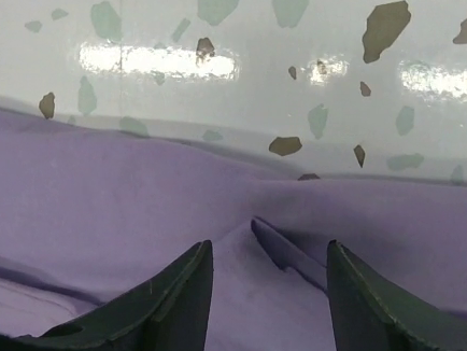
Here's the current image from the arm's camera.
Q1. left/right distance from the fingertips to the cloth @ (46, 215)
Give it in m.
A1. 0.113 m to the left

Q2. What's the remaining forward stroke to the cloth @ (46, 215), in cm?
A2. 4.9 cm

